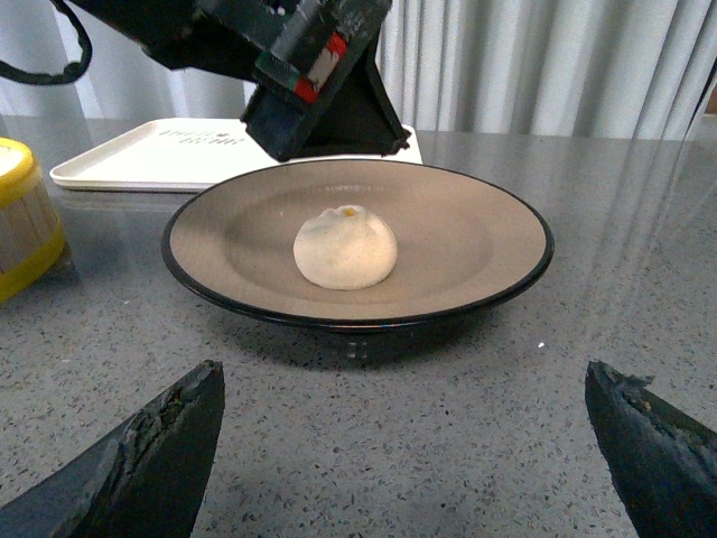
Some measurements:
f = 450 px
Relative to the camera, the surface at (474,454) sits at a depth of 182 mm.
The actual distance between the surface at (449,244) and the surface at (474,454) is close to 143 mm.
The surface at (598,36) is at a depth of 602 mm.
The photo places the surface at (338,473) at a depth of 174 mm.
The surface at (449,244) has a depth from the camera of 291 mm.
